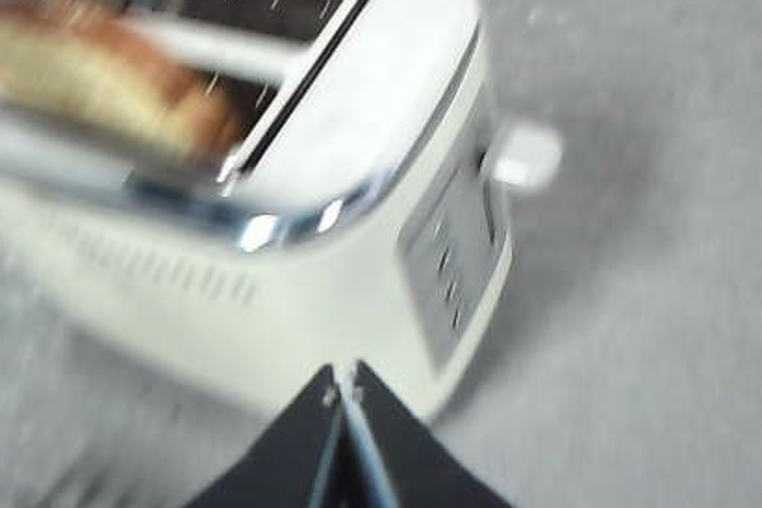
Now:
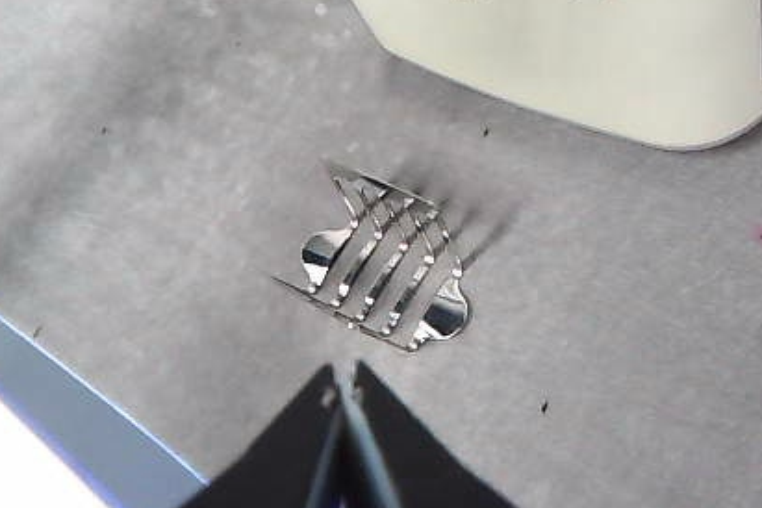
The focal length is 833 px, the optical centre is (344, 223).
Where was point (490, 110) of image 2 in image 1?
[183, 385]
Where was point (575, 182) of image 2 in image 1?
hidden
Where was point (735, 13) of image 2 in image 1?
[388, 316]
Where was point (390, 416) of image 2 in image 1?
on the gripper
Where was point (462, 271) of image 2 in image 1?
out of view
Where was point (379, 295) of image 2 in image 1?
out of view
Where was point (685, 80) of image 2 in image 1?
hidden
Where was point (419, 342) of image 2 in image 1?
out of view
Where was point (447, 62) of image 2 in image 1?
[130, 337]
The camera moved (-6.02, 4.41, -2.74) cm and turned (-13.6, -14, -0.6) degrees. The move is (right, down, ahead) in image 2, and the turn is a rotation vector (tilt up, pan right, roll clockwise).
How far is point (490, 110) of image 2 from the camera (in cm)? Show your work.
Match in image 1: (183, 385)
Lens distortion: small
With the camera's turn undone = (183, 385) rotated by (13.6, 14, 0.6) degrees = (390, 183)
Shift in x = 390 − 490 = -100 px
Pixels from centre = 390 − 344 = 46 px
Depth = (focal length × move right − pixels from centre × move ahead) / shift = (833 × (-6.02) − 46 × (-2.74)) / (-100) = (-5014.66 − (-126.04)) / (-100) = -4888.62 / (-100) = 48.9 cm
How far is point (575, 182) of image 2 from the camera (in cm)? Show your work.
Match in image 1: hidden, so can't triangulate
Estimated depth ≈ 45.0 cm
